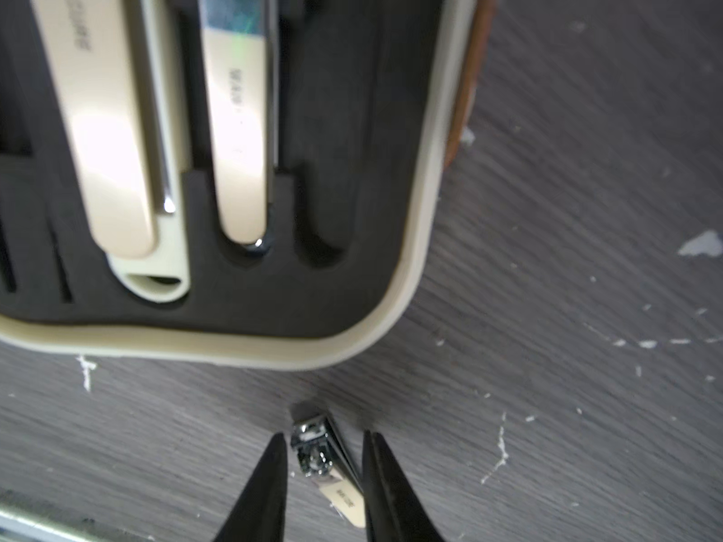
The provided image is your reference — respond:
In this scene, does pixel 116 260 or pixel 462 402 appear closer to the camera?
pixel 116 260

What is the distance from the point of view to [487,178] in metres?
0.074

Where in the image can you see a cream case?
(420,235)

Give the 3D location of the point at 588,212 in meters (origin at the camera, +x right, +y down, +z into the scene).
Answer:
(0.055, -0.013, 0.079)

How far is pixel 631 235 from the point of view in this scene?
0.082 metres

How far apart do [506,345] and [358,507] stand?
0.075 meters

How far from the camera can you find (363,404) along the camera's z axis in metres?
0.097

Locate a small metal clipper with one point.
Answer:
(319,450)

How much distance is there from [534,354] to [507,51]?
74mm

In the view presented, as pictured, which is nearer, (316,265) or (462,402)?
(316,265)

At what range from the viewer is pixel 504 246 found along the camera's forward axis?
0.081 meters

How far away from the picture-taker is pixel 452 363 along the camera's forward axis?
93 millimetres

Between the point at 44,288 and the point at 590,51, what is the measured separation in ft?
0.411

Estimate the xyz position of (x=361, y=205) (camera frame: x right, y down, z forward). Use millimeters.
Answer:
(0, -12, 60)

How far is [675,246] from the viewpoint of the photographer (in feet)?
0.275

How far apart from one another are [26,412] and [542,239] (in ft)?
0.534

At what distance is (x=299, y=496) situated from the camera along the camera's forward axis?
0.222ft

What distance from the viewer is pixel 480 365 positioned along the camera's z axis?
0.309ft
